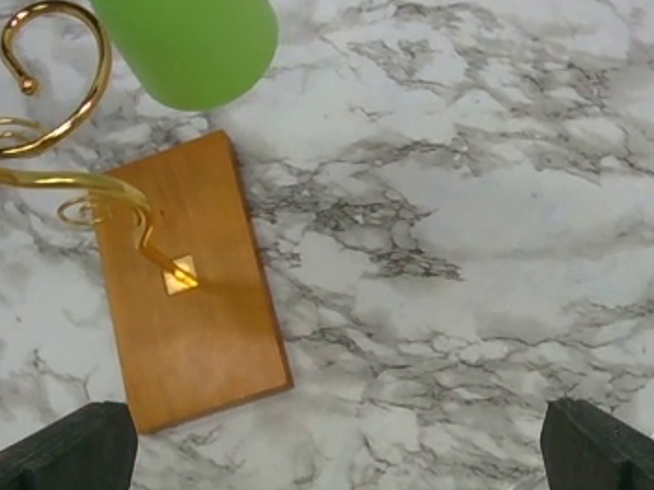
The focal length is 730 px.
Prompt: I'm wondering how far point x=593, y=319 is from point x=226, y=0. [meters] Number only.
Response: 0.317

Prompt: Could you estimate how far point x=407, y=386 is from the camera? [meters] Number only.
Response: 0.510

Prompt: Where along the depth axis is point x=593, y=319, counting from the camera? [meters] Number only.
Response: 0.495

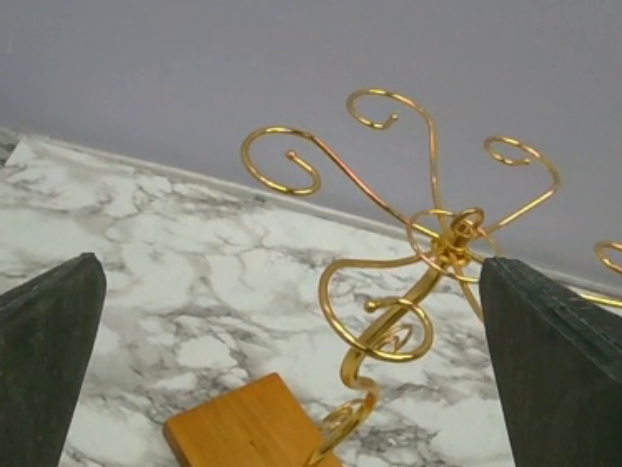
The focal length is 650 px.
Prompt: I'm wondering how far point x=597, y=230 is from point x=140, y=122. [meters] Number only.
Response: 0.637

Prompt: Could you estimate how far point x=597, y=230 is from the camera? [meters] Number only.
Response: 0.907

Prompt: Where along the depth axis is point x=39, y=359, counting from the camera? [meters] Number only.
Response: 0.118

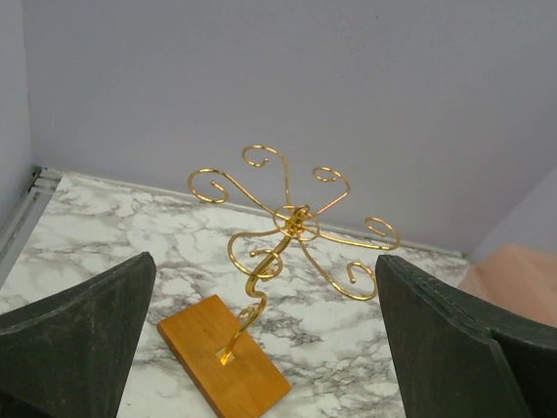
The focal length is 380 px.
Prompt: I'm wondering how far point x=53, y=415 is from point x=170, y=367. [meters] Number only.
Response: 0.556

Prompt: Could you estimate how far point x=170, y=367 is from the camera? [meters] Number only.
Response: 0.588

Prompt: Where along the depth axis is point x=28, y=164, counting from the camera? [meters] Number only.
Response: 0.796

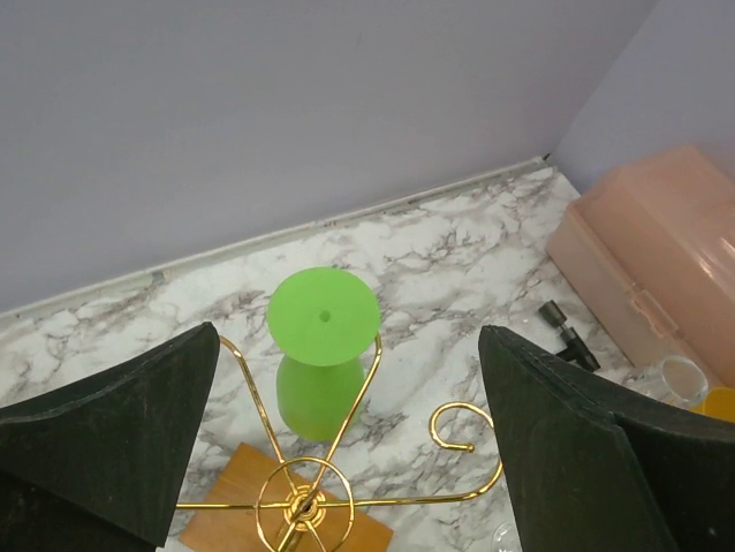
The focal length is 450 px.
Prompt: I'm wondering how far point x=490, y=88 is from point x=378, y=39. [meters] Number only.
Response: 0.247

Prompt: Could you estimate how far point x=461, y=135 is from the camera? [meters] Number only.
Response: 0.770

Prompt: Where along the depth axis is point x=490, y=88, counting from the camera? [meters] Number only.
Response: 0.698

